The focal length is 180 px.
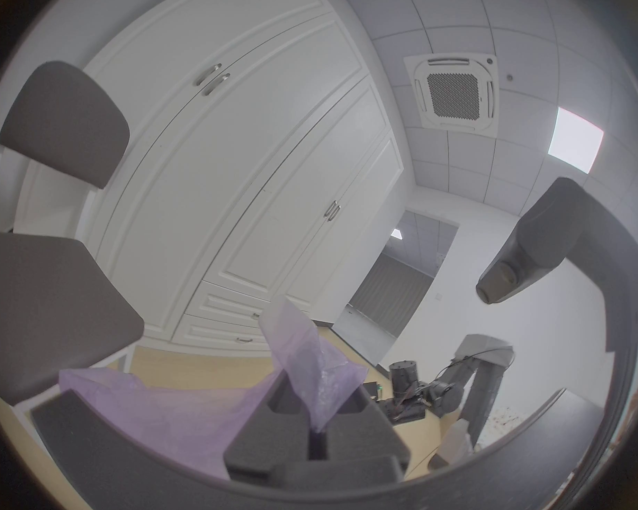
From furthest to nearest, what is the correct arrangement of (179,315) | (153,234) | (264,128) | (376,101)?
(376,101) → (179,315) → (264,128) → (153,234)

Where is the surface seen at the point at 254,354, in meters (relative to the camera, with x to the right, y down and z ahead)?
(-0.423, 0.659, 1.056)

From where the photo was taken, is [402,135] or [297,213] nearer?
[297,213]

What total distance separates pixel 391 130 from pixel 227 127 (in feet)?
3.401

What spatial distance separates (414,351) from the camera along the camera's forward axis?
2026 millimetres

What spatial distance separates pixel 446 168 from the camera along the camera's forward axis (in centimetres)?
209.7

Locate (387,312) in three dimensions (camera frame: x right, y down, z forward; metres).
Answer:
(2.180, 1.823, 5.343)

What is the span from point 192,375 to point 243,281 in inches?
20.71

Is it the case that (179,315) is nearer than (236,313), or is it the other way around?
(179,315)

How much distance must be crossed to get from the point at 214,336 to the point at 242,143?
88.3 cm

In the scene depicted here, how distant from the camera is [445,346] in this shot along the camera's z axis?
183.4cm

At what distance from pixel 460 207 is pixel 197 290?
3271mm

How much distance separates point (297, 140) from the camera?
66.3cm

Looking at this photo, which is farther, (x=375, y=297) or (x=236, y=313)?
(x=375, y=297)

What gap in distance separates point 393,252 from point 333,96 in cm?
617.5

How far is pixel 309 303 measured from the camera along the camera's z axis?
1.206 metres

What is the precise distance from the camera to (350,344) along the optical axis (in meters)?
2.616

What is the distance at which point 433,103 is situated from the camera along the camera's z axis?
134.8cm

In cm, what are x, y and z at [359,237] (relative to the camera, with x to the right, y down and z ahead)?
(28.3, -12.1, 124.7)

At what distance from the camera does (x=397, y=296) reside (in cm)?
558.3

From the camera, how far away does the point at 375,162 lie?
103.5 cm

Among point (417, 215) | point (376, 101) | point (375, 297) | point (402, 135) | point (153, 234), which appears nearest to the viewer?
point (153, 234)

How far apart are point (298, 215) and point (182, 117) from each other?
608 millimetres
